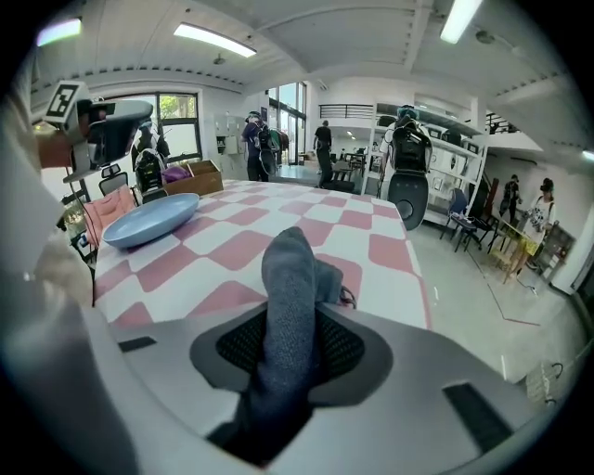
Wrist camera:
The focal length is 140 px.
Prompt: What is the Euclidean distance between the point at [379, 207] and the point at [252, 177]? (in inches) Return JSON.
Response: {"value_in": 95.1}

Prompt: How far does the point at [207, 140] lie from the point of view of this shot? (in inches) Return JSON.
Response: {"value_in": 96.3}

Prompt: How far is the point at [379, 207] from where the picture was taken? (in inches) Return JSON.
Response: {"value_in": 13.2}

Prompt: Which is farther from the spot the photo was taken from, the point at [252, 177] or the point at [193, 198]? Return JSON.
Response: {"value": "point at [252, 177]"}

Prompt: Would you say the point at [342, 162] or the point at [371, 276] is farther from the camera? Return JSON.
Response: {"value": "point at [342, 162]"}

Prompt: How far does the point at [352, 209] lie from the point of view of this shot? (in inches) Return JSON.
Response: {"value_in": 12.6}

